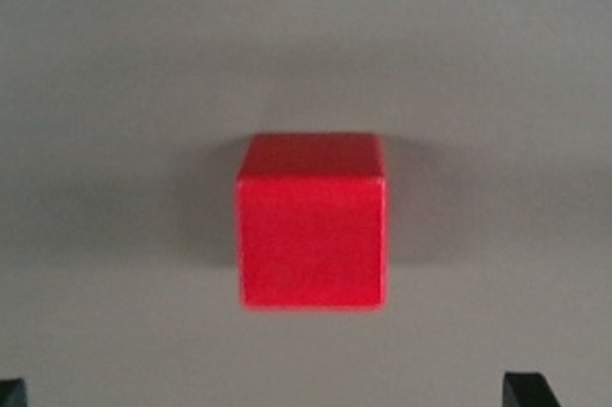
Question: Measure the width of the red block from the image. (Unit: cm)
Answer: ~5.0 cm

